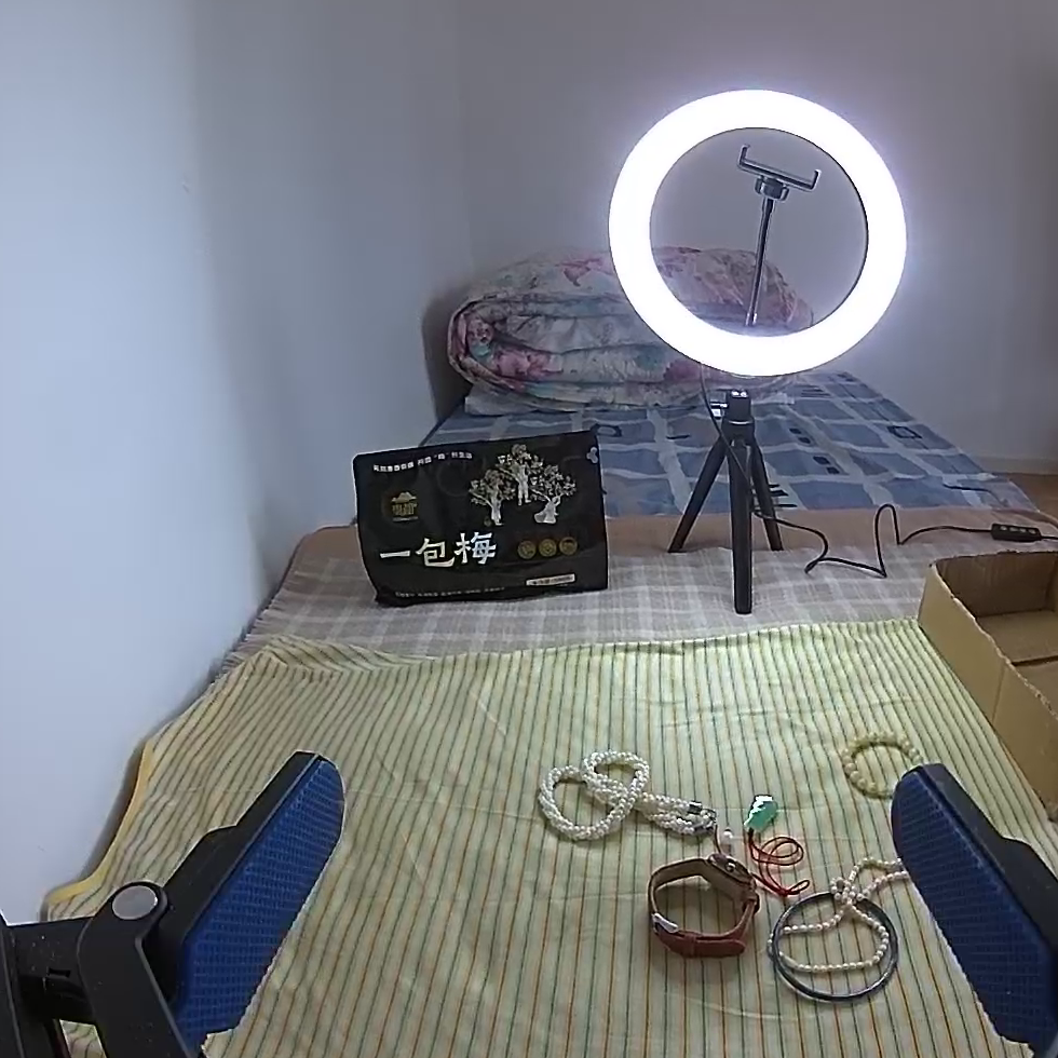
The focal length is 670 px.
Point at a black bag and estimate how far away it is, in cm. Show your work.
Location: (482, 514)
Edges: (357, 534), (604, 508)
Size in pixels = sqrt((604 - 357)**2 + (534 - 508)**2) = 248 px
Actual size ~ 23.9 cm
Depth = focal length * actual size / size in pixels = 670 * 23.9 / 248 = 64.6 cm
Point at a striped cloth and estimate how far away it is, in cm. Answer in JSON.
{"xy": [415, 973], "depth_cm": 29.3}
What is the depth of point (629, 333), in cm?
127.6
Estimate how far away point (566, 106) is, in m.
1.42
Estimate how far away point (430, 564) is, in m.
0.62
